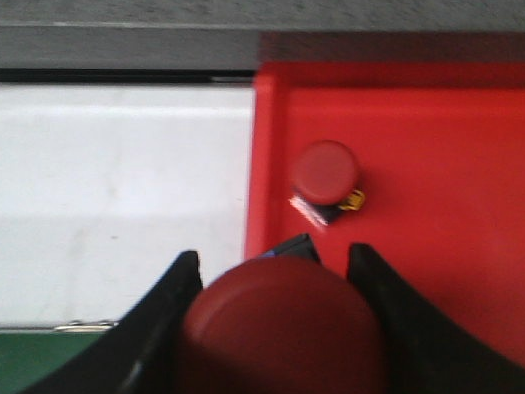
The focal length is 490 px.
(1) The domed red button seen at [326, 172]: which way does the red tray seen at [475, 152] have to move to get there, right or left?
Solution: left
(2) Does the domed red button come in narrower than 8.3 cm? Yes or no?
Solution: yes
